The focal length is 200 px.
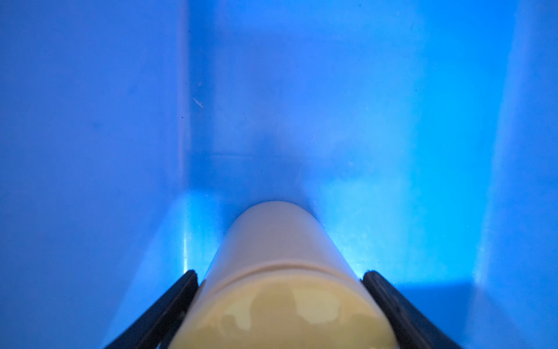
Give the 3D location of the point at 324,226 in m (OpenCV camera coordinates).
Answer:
(0.034, 0.040, 0.150)

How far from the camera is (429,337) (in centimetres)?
5.7

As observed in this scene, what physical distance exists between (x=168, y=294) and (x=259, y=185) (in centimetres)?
8.0

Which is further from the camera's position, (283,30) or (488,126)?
(488,126)

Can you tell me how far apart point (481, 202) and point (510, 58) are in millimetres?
103

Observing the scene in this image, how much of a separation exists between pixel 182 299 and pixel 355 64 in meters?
0.160

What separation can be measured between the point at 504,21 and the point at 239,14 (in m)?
0.189

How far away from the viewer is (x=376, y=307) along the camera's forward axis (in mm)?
64

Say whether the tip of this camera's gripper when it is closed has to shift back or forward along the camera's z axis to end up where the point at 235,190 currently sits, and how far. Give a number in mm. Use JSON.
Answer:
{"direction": "forward", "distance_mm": 46}

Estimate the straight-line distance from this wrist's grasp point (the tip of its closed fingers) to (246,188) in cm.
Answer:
6.5

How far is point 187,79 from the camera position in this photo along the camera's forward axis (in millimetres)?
128

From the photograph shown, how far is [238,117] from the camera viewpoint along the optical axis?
0.442 ft

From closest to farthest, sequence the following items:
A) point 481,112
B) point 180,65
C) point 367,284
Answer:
1. point 367,284
2. point 180,65
3. point 481,112

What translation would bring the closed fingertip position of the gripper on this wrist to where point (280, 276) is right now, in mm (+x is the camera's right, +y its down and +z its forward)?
(0, -20, -35)

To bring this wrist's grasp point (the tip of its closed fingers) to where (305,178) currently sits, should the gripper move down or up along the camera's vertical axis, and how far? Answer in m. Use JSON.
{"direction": "up", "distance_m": 0.046}

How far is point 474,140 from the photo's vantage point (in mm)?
151

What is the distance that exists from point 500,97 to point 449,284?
146 mm

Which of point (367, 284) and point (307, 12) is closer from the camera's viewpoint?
point (367, 284)

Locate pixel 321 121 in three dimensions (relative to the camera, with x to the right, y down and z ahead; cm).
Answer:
(3.0, -3.4, 14.0)

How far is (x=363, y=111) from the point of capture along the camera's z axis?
14.1 centimetres

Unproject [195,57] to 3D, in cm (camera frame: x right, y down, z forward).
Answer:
(-5.5, -7.0, 12.7)

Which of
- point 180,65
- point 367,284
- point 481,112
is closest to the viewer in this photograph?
point 367,284

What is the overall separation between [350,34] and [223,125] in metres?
0.105

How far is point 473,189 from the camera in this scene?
6.14 inches

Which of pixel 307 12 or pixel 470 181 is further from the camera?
pixel 470 181

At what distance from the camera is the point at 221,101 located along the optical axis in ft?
0.434

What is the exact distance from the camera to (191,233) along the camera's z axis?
0.142 meters
